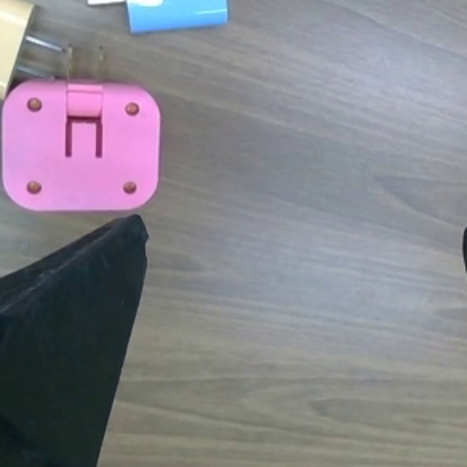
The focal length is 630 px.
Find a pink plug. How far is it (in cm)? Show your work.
Position in the image: (80, 143)
Edge pixels: (2, 145), (159, 145)
Span in pixels = 159 − 2 = 157 px
Real span ≈ 6.4 cm
Depth = focal length × real span ÷ span in pixels = 630 × 6.4 ÷ 157 = 25.7 cm
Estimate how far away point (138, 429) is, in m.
0.324
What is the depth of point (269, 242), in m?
0.330
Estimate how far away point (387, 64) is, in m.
0.334
